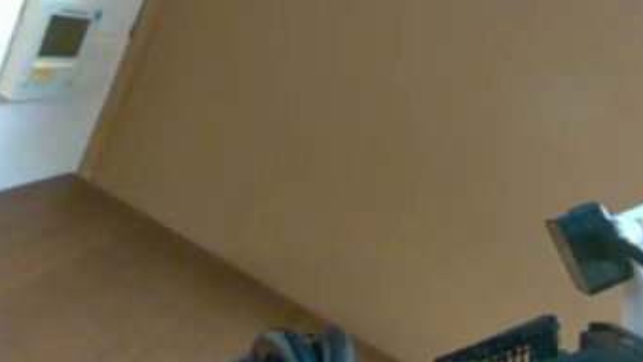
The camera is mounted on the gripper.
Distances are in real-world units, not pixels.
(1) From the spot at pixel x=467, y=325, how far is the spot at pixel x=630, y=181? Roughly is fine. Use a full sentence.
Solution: The actual distance between the spot at pixel x=467, y=325 and the spot at pixel x=630, y=181 is close to 30 centimetres.
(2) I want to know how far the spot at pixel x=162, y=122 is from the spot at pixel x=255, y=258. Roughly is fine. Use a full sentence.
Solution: The spot at pixel x=255, y=258 lies at a distance from the spot at pixel x=162, y=122 of about 25 centimetres.
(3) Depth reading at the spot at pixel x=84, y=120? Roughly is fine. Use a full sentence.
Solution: Measured from the camera, the spot at pixel x=84, y=120 is 91 centimetres away.
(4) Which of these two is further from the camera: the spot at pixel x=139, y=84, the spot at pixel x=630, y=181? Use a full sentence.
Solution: Of the spot at pixel x=139, y=84 and the spot at pixel x=630, y=181, the more remote from the camera is the spot at pixel x=139, y=84.
